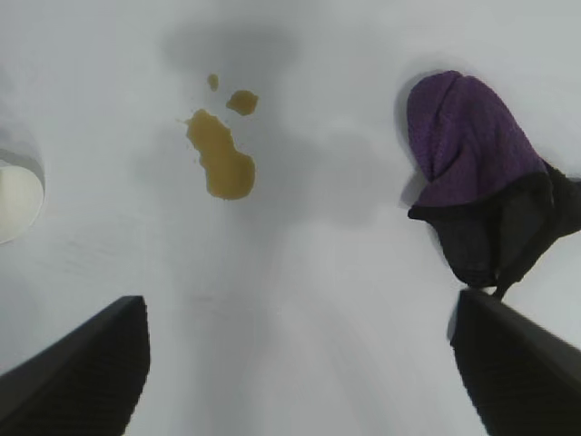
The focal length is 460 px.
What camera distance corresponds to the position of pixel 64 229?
1.275 feet

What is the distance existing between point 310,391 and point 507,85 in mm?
231

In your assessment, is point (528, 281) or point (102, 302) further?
point (102, 302)

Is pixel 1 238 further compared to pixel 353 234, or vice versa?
pixel 1 238

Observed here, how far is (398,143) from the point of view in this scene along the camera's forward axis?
11.88 inches

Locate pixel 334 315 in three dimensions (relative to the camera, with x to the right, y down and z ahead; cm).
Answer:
(2.8, 7.2, 31.3)

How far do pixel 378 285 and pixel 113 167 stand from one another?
228 mm

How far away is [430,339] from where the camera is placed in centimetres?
29.3

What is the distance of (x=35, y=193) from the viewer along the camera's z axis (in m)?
0.40

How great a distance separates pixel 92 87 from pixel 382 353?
0.31 meters

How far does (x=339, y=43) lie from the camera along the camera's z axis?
12.48 inches

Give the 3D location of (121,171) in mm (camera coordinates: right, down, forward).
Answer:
(-138, -29, 374)

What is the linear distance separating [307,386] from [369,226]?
0.12 m

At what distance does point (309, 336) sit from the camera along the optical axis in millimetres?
318

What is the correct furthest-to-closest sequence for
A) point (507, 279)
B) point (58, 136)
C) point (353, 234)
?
point (58, 136) > point (353, 234) > point (507, 279)

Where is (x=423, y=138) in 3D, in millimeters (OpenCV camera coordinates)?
(74, -39, 266)

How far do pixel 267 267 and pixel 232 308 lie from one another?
40 mm

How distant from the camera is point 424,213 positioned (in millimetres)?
268

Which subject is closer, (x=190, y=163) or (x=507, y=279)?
(x=507, y=279)

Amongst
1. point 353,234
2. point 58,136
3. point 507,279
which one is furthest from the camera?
point 58,136

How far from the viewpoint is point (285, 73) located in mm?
330

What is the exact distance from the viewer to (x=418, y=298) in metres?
0.30

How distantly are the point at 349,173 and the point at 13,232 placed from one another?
296 millimetres
